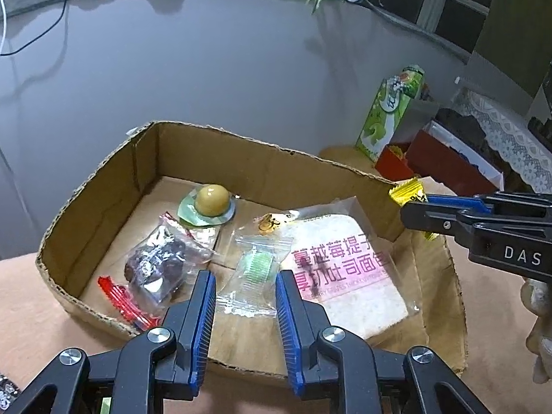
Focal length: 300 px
Any idea how far the cardboard box located at (142, 181) is from the yellow sweet located at (212, 201)? -> 67 mm.
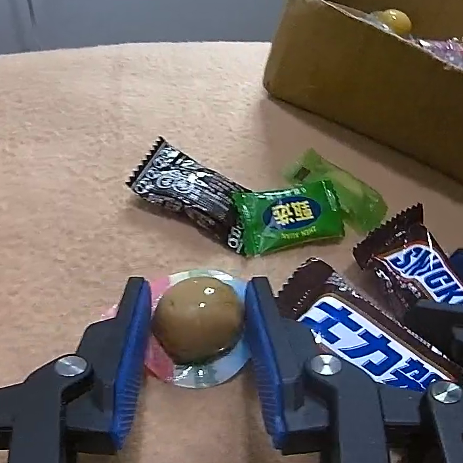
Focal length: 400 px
Any idea how far the round brown sweet located at (197, 322) is from the cardboard box located at (338, 67)? -> 129 mm.
